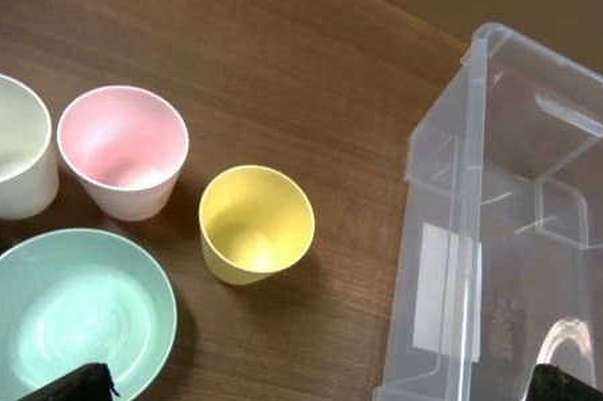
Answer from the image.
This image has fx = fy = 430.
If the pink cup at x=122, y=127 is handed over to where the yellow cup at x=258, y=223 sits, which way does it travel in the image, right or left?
right

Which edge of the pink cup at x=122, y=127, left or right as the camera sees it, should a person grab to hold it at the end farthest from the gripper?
left

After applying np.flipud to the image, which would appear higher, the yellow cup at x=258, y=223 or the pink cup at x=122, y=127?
the yellow cup

